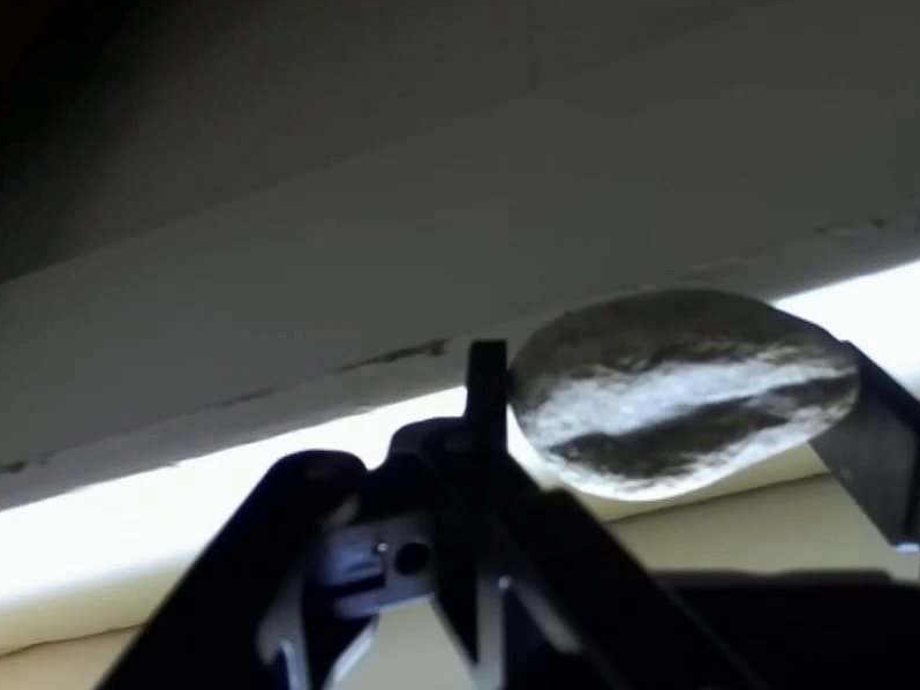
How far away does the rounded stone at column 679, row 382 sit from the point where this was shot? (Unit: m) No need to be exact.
0.14 metres
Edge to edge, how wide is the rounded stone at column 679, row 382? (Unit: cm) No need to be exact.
4 centimetres
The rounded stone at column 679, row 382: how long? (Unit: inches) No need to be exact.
2 inches
